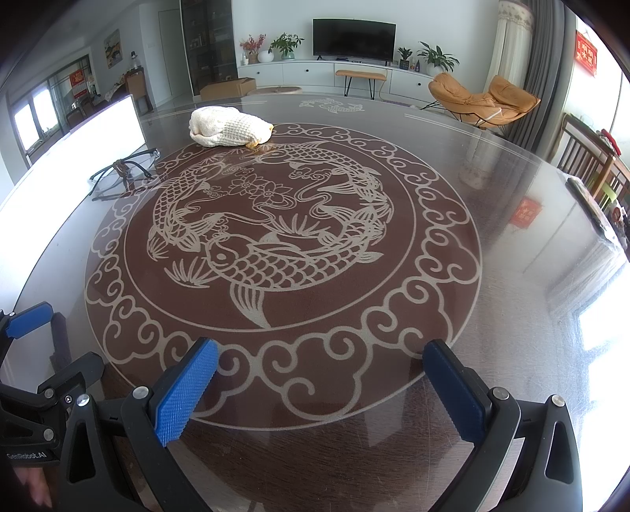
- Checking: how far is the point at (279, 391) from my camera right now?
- It's 4.0 inches away.
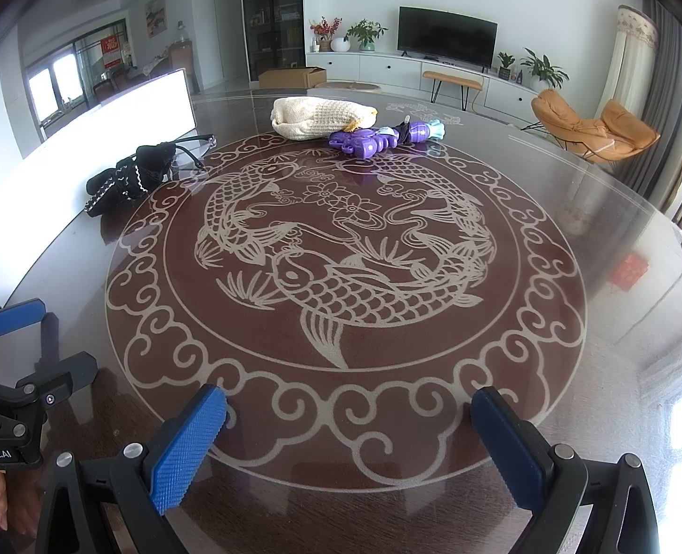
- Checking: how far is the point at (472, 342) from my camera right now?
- It's 4.9 inches away.
